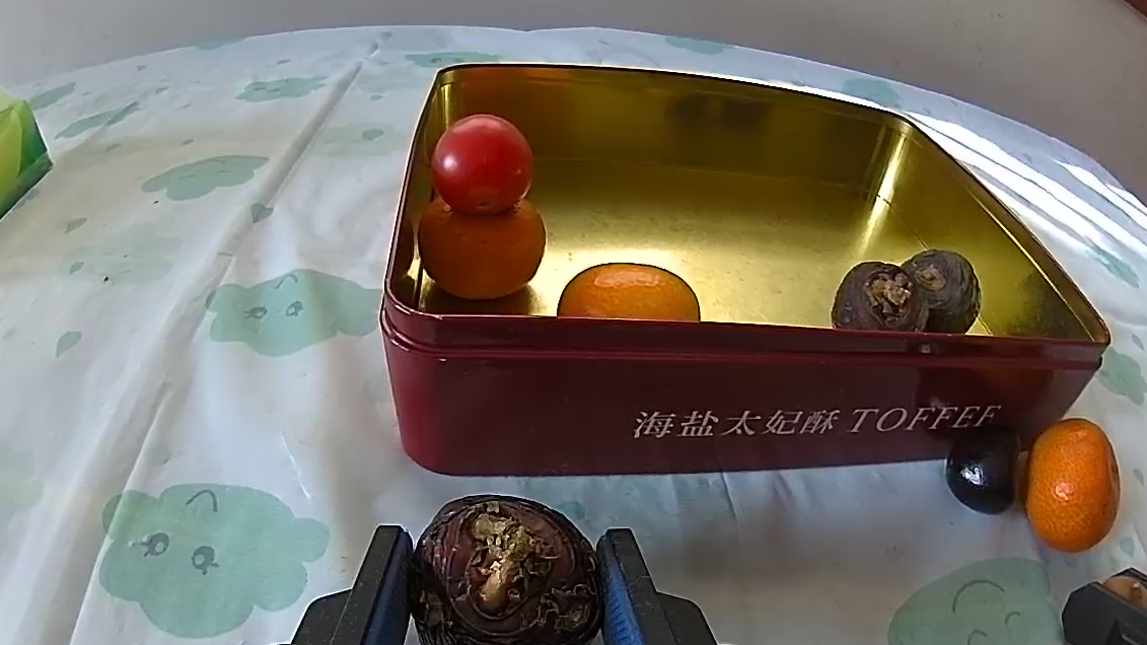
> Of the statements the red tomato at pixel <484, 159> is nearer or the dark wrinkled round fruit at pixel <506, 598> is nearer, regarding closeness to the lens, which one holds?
The dark wrinkled round fruit is nearer
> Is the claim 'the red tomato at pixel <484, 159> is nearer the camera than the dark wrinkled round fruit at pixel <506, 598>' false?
Yes
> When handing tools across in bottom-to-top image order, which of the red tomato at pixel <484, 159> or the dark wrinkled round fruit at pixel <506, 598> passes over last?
The red tomato
